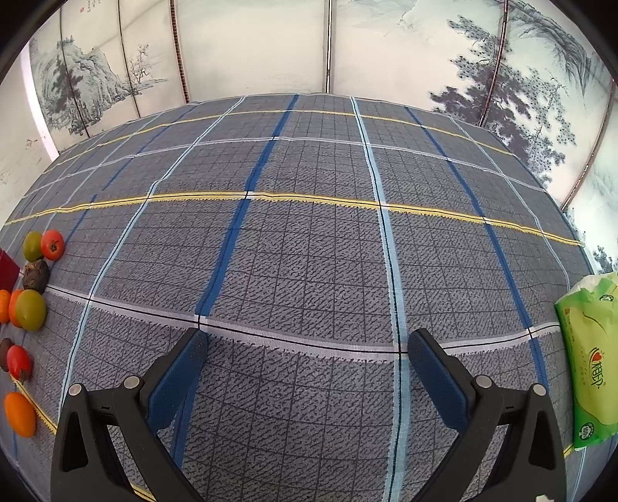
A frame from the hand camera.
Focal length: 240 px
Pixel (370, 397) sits 9.3 cm from the camera.
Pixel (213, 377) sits 9.8 cm from the camera.
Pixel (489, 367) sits 9.6 cm from the camera.
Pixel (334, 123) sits 27.0 cm from the camera.
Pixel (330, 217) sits 16.1 cm from the camera.
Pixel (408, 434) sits 8.1 cm from the camera.
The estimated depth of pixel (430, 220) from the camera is 16.2 cm.
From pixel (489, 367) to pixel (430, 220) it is 11.4 cm.
